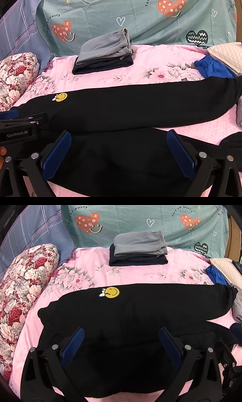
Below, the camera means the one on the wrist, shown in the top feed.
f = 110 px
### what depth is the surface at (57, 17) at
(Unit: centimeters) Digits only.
44.5

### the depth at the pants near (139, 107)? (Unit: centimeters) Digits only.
25.1

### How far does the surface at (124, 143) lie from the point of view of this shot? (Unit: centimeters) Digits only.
18.5

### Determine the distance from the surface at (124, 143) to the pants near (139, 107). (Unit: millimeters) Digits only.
94

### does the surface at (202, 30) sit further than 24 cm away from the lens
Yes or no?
yes

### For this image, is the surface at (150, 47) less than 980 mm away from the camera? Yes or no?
yes

